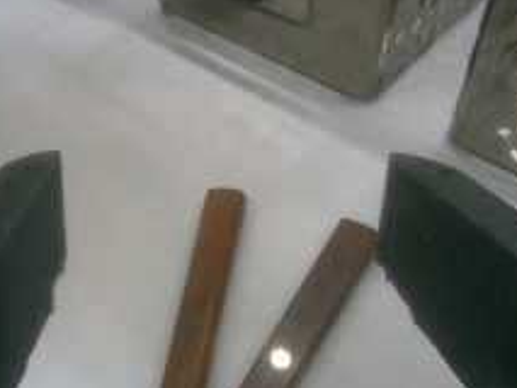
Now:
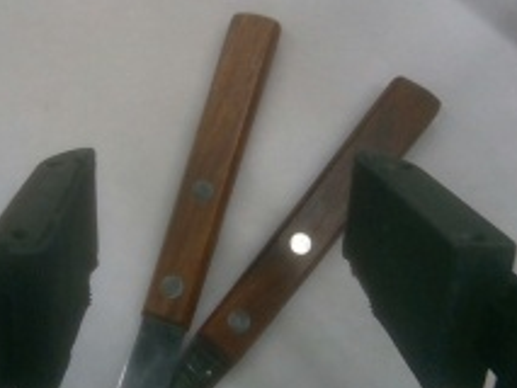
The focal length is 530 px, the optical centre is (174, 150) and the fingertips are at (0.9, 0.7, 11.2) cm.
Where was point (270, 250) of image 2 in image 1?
[256, 368]
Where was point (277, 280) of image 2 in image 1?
out of view
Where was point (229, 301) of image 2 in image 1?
out of view
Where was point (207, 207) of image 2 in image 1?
[198, 337]
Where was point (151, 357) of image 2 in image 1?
out of view
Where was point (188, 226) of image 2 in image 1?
[183, 354]
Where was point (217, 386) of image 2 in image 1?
out of view
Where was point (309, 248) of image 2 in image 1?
[289, 362]
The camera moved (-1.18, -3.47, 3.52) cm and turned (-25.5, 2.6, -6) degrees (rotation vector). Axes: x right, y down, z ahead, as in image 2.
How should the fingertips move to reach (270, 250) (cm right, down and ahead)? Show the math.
Same point in image 1: (256, 368)
Lens distortion: small
Without the rotation = (256, 368) rotated by (25.5, -2.6, 6) degrees = (216, 126)
Shift in y = 126 - 250 = -124 px
Pixels from centre = 126 - 150 = -24 px
Depth = (focal length * move down - pixels from centre * move ahead) / shift = (530 * (-3.47) - (-24) * 3.52) / (-124) = (-1839.1 - (-84.48)) / (-124) = -1754.62 / (-124) = 14.2 cm
Right of the camera = (x - centre x) * depth / focal length = (270 - 174) * 14.2 / 530 = 2.6 cm
Down from the camera = (y - centre y) * depth / focal length = (250 - 150) * 14.2 / 530 = 2.7 cm
From the fingertips = (right, down, depth) - fingertips = (2.6, 2.7, 14.2) - (0.9, 0.7, 11.2) = (1.7, 2.0, 3.0) cm
Between the fingers? no
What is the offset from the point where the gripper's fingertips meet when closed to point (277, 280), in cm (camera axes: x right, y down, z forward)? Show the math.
Same point in image 1: out of view, so can't triangulate
Estimated depth ≈ 14.1 cm
Right of the camera = (x - centre x) * depth / focal length = (277 - 174) * 14.1 / 530 = 2.7 cm
Down from the camera = (y - centre y) * depth / focal length = (280 - 150) * 14.1 / 530 = 3.5 cm
From the fingertips = (right, down, depth) - fingertips = (2.7, 3.5, 14.1) - (0.9, 0.7, 11.2) = (1.8, 2.8, 2.9) cm
Between the fingers? no
